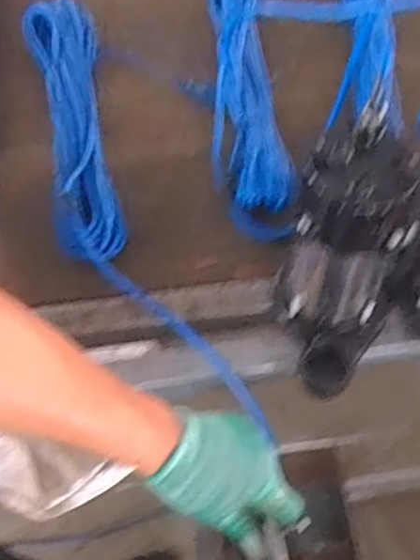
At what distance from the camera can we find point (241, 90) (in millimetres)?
754

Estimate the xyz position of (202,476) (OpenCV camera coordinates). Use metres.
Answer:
(-0.006, 0.157, 0.484)

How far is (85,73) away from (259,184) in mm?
275

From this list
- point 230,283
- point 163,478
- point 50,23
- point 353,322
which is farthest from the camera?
point 50,23

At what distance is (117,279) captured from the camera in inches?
27.54

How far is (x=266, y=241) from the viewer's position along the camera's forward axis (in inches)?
28.26

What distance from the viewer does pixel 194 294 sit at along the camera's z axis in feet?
2.301

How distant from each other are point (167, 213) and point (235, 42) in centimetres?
21.5

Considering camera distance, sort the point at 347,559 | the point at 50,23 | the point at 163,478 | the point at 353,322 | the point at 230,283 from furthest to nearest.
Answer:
1. the point at 50,23
2. the point at 230,283
3. the point at 353,322
4. the point at 347,559
5. the point at 163,478

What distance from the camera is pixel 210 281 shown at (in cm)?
70.9

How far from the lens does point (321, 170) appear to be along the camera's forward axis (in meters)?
0.497

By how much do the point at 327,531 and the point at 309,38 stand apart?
58.1cm

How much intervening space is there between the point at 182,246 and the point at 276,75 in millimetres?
278

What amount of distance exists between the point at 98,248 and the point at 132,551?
848mm

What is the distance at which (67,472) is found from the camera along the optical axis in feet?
3.962

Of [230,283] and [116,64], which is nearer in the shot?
[230,283]

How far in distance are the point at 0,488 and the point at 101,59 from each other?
2.509ft

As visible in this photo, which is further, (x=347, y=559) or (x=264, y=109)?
(x=264, y=109)

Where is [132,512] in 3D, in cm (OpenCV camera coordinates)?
(-16.8, 50.6, 132.7)

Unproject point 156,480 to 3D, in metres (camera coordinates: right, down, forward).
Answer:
(-0.042, 0.160, 0.487)

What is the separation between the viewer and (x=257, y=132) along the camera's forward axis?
74.8 centimetres

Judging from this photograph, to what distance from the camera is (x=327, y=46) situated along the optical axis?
82.3 centimetres
